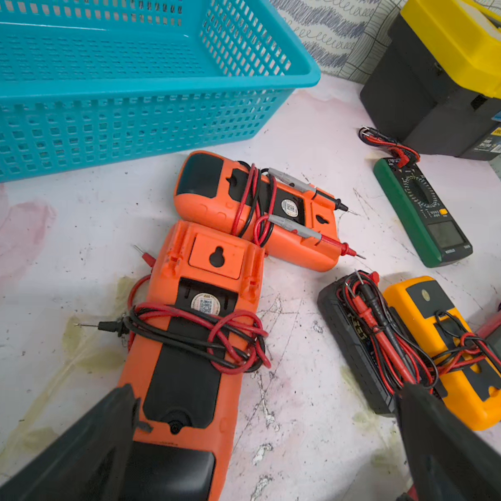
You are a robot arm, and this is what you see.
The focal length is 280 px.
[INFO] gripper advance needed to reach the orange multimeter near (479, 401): 10.3 centimetres
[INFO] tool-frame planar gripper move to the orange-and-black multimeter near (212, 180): Left by 5.0 centimetres, up by 2.1 centimetres
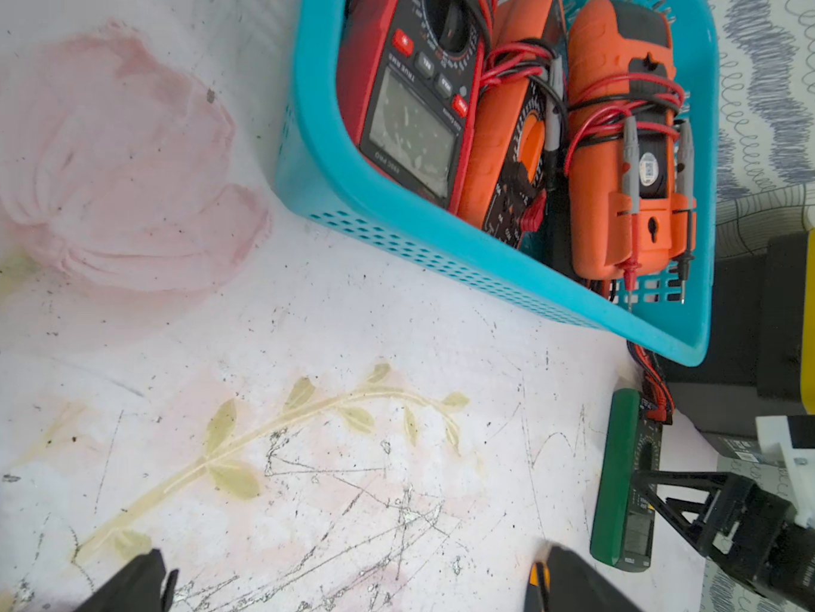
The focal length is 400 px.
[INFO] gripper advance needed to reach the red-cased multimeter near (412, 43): 17.4 centimetres
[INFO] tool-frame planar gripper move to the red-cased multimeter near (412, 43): Right by 2.8 centimetres, up by 12.4 centimetres
